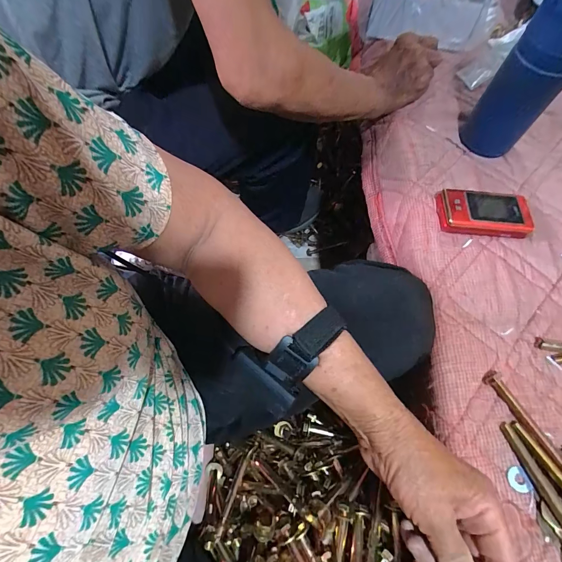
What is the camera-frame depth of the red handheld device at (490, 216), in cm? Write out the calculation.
Opposite edges: (435, 209), (531, 217)
True size across the line of sight ~ 11.8 cm
Size in pixels = sqrt((531 - 435)**2 + (217 - 209)**2) = 96 px
Focal length ~ 320 px
Distance from the camera = focal length * true size / size in pixels = 320 * 11.8 / 96 = 39.3 cm
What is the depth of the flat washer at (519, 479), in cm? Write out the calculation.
Opposite edges: (510, 466), (525, 494)
True size across the line of sight ~ 2.7 cm
Size in pixels = sqrt((525 - 510)**2 + (494 - 466)**2) = 32 px
Distance from the camera = focal length * true size / size in pixels = 320 * 2.7 / 32 = 27.0 cm
